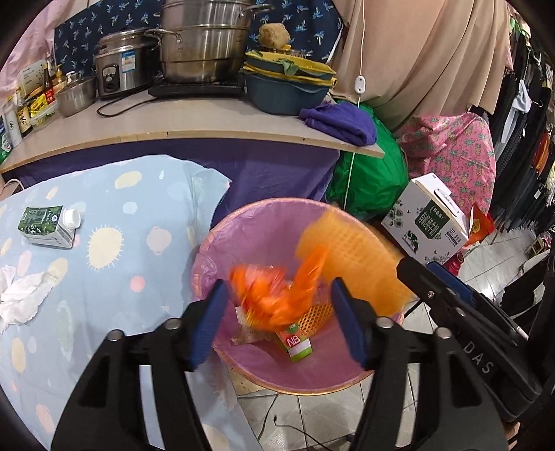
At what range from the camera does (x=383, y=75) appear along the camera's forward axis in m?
0.614

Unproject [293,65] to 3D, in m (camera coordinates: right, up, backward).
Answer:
(0.033, 0.335, -0.355)

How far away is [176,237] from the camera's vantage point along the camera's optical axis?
253mm

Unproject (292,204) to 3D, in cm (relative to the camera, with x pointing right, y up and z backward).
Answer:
(2.0, 2.9, -29.5)

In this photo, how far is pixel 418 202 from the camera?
56.7 cm

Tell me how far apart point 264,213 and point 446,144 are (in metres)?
0.942

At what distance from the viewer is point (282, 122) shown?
44.9 centimetres

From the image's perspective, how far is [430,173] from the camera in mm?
596

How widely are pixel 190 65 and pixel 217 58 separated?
0.076m

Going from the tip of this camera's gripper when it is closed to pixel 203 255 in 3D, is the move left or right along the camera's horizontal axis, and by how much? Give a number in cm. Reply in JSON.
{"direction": "left", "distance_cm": 7.7}

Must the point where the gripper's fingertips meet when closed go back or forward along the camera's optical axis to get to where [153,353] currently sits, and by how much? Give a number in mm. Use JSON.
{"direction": "back", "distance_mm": 75}

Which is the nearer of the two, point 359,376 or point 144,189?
point 359,376

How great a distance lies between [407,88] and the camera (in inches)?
25.88

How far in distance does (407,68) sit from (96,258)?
3.576ft

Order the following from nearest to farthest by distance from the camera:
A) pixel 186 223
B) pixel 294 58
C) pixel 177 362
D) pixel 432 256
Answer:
1. pixel 177 362
2. pixel 186 223
3. pixel 294 58
4. pixel 432 256

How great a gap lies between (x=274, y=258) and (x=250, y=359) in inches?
7.66

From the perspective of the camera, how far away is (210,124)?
15.40 inches

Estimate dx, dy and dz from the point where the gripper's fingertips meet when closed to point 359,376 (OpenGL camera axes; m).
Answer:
(0.078, -0.110, -0.024)

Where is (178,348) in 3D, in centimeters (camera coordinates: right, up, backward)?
(-3.7, -4.7, -6.4)

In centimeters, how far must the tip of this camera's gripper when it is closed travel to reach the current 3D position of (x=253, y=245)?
18.6

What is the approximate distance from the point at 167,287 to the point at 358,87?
668 millimetres

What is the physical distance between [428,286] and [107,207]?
38.3 centimetres

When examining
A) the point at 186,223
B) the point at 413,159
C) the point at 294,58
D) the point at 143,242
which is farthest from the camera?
the point at 413,159

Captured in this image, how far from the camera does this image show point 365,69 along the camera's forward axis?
24.25 inches

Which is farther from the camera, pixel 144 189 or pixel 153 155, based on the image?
pixel 153 155

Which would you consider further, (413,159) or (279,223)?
(413,159)

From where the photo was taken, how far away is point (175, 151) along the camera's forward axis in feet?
1.344
